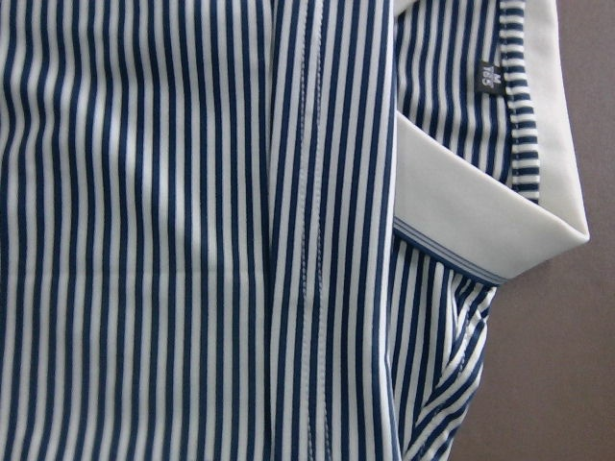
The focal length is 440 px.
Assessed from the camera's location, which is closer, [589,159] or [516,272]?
[516,272]

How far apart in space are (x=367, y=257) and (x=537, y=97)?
0.105 meters

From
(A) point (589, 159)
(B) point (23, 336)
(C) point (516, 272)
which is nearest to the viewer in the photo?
(B) point (23, 336)

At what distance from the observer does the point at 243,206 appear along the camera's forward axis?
0.587 feet

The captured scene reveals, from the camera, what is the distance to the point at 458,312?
0.186 metres

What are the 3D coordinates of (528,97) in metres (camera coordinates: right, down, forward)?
(0.095, -0.057, 0.191)

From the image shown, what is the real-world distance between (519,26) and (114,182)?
0.601 feet

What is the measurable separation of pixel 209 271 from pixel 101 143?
6.4cm

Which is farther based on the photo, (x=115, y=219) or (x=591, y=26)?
(x=591, y=26)

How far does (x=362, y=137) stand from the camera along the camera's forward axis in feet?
0.571

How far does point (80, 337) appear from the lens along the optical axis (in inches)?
6.45

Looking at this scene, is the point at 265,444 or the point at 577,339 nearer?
the point at 265,444

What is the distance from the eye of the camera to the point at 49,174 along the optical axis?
17.0 centimetres

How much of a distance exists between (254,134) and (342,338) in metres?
0.088

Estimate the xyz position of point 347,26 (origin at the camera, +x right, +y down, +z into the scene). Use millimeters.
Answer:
(15, -80, 176)

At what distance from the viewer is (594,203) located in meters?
0.204

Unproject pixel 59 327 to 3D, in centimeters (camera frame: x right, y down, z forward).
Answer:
(-9.2, 3.6, 16.4)

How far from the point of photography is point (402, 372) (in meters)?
0.182

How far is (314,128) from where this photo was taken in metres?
0.173

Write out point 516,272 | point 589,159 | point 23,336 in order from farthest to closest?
point 589,159, point 516,272, point 23,336

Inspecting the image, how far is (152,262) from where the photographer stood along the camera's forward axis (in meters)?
0.171

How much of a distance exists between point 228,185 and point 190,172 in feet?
0.052

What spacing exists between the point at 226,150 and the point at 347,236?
0.060 metres
